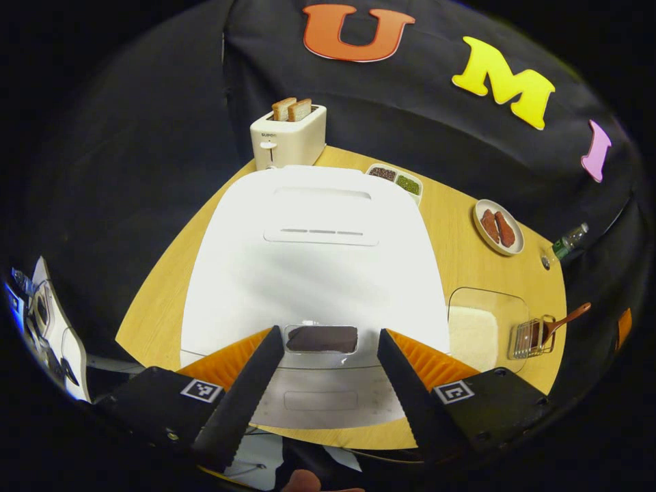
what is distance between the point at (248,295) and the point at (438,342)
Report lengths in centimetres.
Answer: roughly 15.5 cm
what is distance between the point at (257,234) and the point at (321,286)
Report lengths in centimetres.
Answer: roughly 7.8 cm
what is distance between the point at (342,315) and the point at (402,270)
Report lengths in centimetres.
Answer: roughly 6.8 cm
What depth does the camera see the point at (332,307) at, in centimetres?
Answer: roughly 15.6 cm
